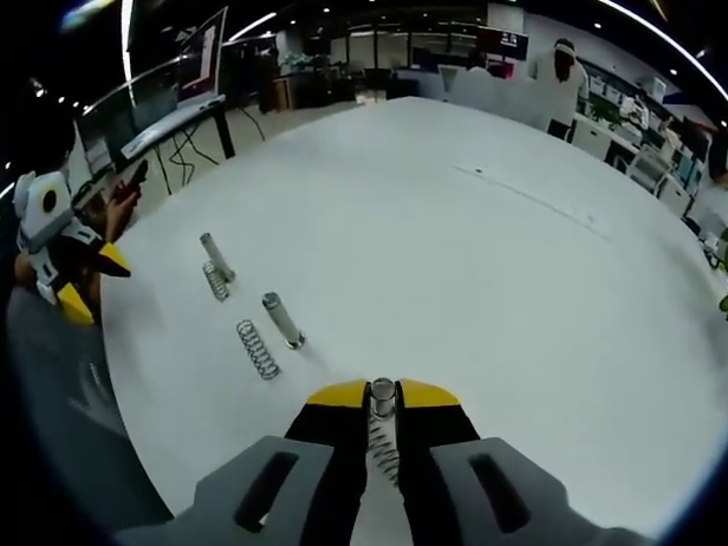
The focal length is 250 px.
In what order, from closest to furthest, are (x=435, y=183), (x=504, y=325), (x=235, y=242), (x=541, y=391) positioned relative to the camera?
(x=541, y=391) → (x=504, y=325) → (x=235, y=242) → (x=435, y=183)

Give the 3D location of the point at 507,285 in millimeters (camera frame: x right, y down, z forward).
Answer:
(136, 12, 209)

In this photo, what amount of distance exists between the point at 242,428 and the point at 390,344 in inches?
5.11

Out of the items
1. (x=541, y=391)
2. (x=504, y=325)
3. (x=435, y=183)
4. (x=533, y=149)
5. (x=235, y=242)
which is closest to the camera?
(x=541, y=391)

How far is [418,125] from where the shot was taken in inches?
21.49

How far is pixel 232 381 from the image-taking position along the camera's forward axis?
0.164 metres

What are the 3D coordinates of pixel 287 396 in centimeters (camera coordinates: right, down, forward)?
(-5.5, 8.8, 15.7)

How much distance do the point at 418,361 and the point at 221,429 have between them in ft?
0.523

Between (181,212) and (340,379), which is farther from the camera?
(181,212)

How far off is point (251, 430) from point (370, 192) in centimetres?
30.4

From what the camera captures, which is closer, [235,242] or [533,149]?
[235,242]

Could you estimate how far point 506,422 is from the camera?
130mm

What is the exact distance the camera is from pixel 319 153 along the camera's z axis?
44.0 cm

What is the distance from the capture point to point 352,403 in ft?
0.278

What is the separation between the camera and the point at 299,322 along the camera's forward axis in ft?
0.652

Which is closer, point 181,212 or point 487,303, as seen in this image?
point 487,303

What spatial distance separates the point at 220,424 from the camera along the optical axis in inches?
5.47

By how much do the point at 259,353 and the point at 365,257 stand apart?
13.3 cm

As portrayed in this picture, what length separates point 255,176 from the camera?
15.52 inches

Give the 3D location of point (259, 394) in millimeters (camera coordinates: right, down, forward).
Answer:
(-78, 89, 158)

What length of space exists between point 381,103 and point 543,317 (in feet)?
2.899

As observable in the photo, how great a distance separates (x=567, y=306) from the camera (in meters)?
0.185

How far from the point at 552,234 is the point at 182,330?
0.443m
